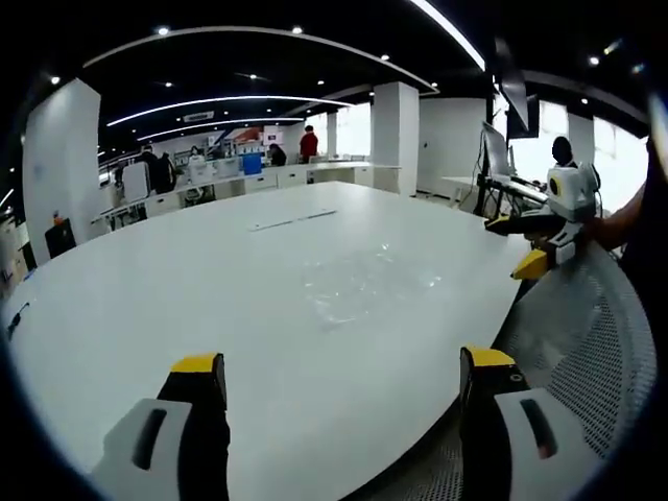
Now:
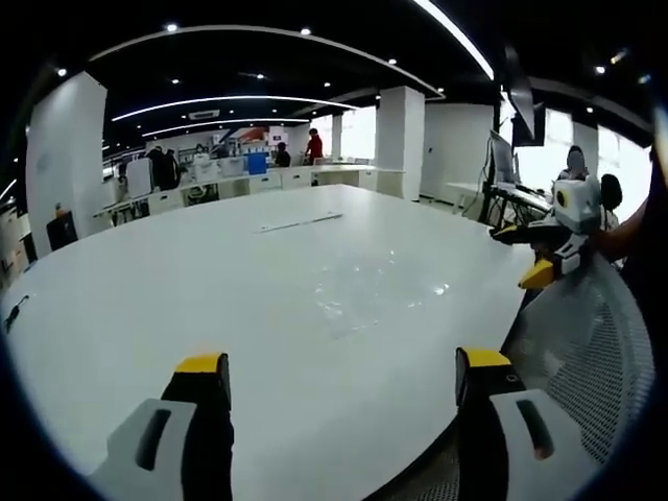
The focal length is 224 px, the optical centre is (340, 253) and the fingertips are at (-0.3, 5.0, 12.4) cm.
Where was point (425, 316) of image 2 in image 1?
[419, 310]
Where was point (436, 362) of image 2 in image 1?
[432, 356]
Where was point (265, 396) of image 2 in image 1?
[259, 394]
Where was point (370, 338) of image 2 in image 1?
[365, 334]
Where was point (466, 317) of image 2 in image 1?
[460, 310]
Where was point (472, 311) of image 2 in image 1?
[466, 303]
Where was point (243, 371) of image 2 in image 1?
[238, 370]
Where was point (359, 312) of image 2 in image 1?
[354, 307]
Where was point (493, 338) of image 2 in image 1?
[487, 330]
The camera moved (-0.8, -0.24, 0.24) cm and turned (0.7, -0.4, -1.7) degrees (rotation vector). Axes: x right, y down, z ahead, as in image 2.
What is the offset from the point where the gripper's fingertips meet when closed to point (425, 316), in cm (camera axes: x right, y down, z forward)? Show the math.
Match in image 1: (419, 310)
Lens distortion: small
Corrected for the turn = (419, 310) rotated by (-0.7, 0.4, 1.7) degrees = (419, 315)
Shift in x = 419 - 425 = -6 px, too small to triangulate
Depth ≈ 28.9 cm
Right of the camera ≈ 11.9 cm
Down from the camera ≈ 8.9 cm
From the fingertips = (right, down, depth) - fingertips = (11.9, 8.9, 28.9) - (-0.3, 5.0, 12.4) = (12.2, 3.9, 16.5) cm
Between the fingers? no
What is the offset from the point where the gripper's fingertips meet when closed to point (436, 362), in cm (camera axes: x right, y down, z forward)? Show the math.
Match in image 1: (432, 356)
Lens distortion: too large to triangulate
Depth ≈ 21.4 cm
Right of the camera ≈ 10.9 cm
Down from the camera ≈ 12.4 cm
From the fingertips = (right, down, depth) - fingertips = (10.9, 12.4, 21.4) - (-0.3, 5.0, 12.4) = (11.2, 7.4, 9.0) cm
Between the fingers? no
